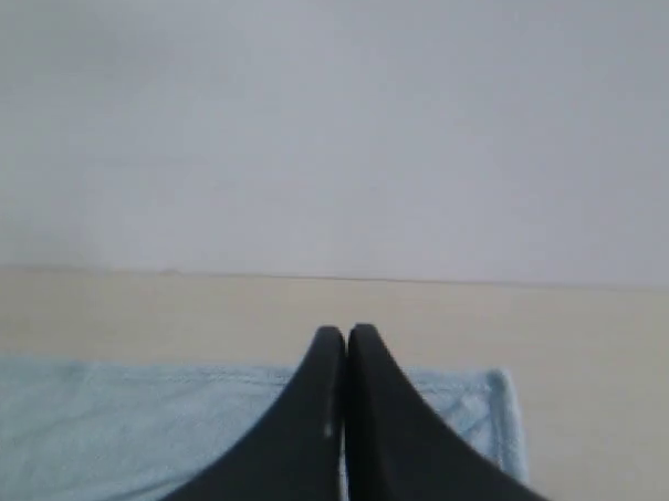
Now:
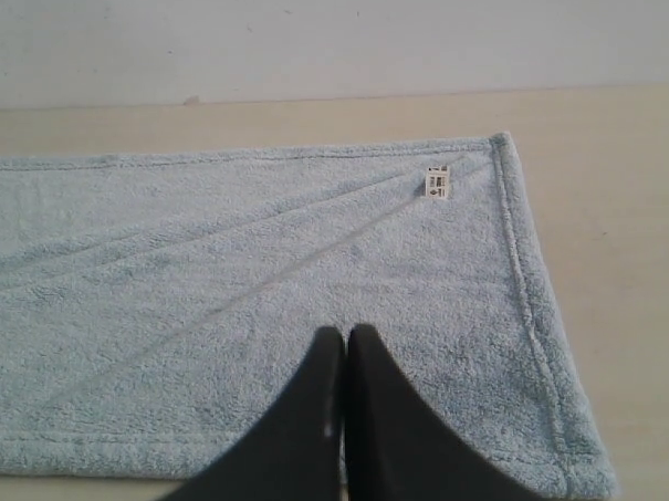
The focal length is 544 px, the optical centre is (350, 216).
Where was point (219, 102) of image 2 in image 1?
[206, 278]
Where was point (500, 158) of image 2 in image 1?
[499, 414]
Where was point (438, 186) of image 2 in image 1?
hidden
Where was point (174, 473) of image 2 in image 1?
out of view
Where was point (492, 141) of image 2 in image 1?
[490, 378]
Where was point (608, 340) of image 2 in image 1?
out of view
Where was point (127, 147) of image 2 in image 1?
[101, 345]
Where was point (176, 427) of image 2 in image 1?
out of view
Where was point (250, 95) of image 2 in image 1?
[239, 274]
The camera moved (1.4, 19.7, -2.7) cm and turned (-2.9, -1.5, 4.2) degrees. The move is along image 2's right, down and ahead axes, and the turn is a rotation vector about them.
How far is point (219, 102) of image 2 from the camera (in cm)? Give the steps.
In image 1: (206, 278)
Lens distortion: small
Without the rotation = (206, 278) rotated by (2.9, 1.5, -4.2) degrees = (226, 260)
Parallax in y = 260 - 102 = 158 px
Pixels from centre = 260 - 216 = 44 px
Depth = (focal length * move down - pixels from centre * move ahead) / parallax = (544 * 19.7 - 44 * (-2.7)) / 158 = (10716.8 - (-118.8)) / 158 = 10835.6 / 158 = 68.6 cm
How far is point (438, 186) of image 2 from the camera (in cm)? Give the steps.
In image 1: hidden, so can't triangulate
Estimated depth ~ 49.5 cm
